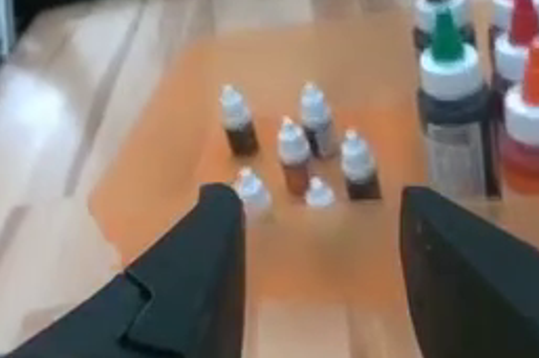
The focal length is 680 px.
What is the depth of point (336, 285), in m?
0.329
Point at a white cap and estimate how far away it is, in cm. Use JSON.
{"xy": [294, 151], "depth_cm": 39.4}
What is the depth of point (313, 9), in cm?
63.1
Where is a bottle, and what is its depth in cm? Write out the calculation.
Position in the image: (454, 93)
Edges: (418, 108), (489, 102)
Span in the image = sqrt((489 - 418)^2 + (108 - 102)^2) = 71 px
Real span ≈ 3.2 cm
Distance = focal length * real span / span in the image = 680 * 3.2 / 71 = 30.6 cm
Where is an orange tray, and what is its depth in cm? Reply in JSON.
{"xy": [324, 256], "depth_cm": 31.4}
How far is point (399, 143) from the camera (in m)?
0.423
